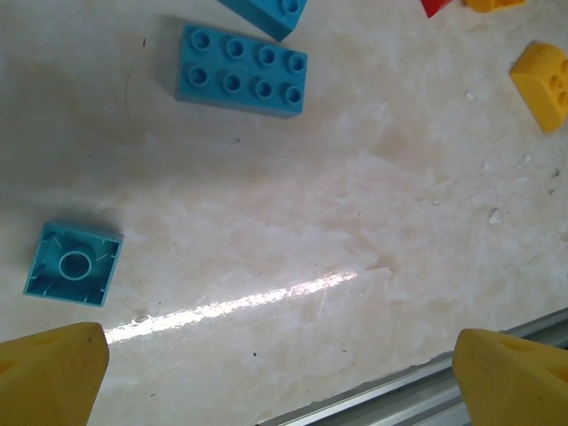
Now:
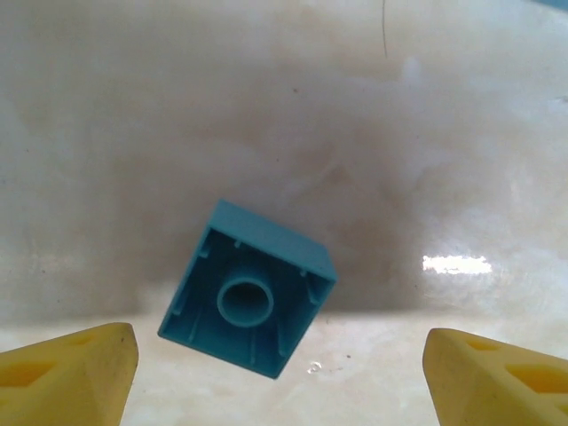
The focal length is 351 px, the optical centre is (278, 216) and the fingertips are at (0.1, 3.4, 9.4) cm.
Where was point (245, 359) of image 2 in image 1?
[80, 299]
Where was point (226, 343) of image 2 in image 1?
[69, 293]
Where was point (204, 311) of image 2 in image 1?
[52, 275]
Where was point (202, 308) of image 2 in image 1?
[50, 273]
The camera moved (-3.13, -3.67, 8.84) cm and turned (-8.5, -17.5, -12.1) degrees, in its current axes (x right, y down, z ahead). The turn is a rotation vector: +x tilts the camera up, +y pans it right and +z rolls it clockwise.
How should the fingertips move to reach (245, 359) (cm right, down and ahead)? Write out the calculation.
Same point in image 1: (80, 299)
Lens distortion: small
Corrected for the turn = (80, 299) rotated by (8.5, 17.5, 12.1) degrees = (199, 212)
Disparity in y = 212 - 359 = -147 px
Pixels from centre = 212 - 216 = -4 px
Depth = (focal length * move down - pixels from centre * move ahead) / disparity = (351 * (-3.67) - (-4) * 8.84) / (-147) = (-1288.17 - (-35.36)) / (-147) = -1252.81 / (-147) = 8.5 cm
Right of the camera = (x - centre x) * depth / focal length = (245 - 278) * 8.5 / 351 = -0.8 cm
Down from the camera = (y - centre y) * depth / focal length = (359 - 216) * 8.5 / 351 = 3.5 cm
From the fingertips = (right, down, depth) - fingertips = (-0.8, 3.5, 8.5) - (0.1, 3.4, 9.4) = (-0.9, 0.1, -0.9) cm
Between the fingers? yes
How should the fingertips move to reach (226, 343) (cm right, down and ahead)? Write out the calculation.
Same point in image 1: (69, 293)
Lens distortion: small
Corrected for the turn = (69, 293) rotated by (8.5, 17.5, 12.1) degrees = (192, 205)
Disparity in y = 205 - 343 = -138 px
Pixels from centre = 205 - 216 = -11 px
Depth = (focal length * move down - pixels from centre * move ahead) / disparity = (351 * (-3.67) - (-11) * 8.84) / (-138) = (-1288.17 - (-97.24)) / (-138) = -1190.93 / (-138) = 8.6 cm
Right of the camera = (x - centre x) * depth / focal length = (226 - 278) * 8.6 / 351 = -1.3 cm
Down from the camera = (y - centre y) * depth / focal length = (343 - 216) * 8.6 / 351 = 3.1 cm
From the fingertips = (right, down, depth) - fingertips = (-1.3, 3.1, 8.6) - (0.1, 3.4, 9.4) = (-1.4, -0.3, -0.8) cm
Between the fingers? yes
